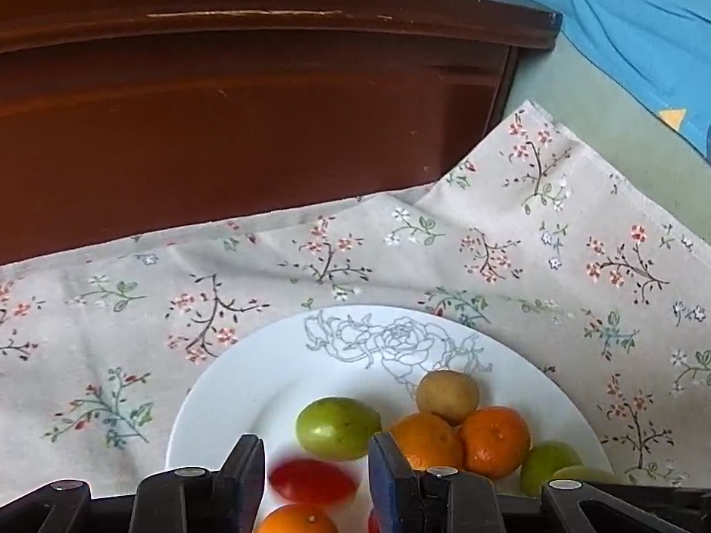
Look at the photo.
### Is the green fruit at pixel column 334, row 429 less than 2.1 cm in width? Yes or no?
no

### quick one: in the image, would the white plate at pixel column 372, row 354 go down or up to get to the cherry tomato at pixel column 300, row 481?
down

